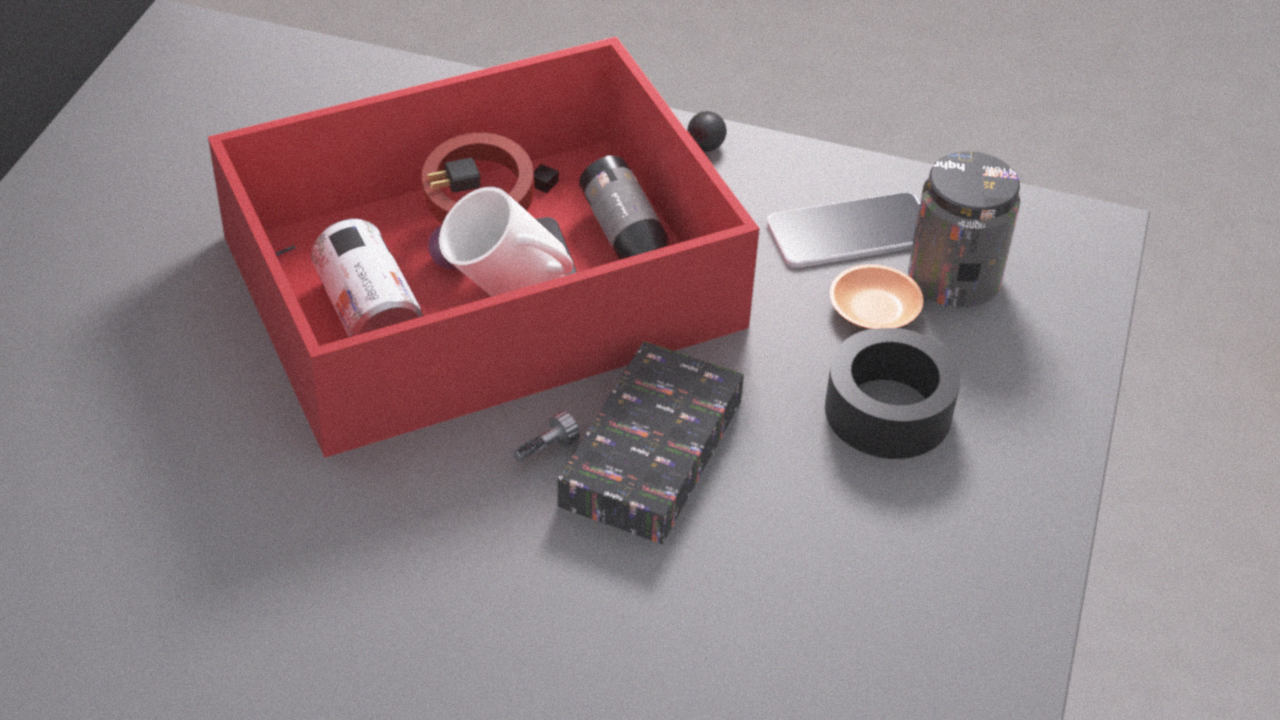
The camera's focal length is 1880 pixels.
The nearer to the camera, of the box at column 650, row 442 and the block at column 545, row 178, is the box.
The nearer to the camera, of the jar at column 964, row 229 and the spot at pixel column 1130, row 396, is the jar at column 964, row 229.
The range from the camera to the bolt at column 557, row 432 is 1.57 m.
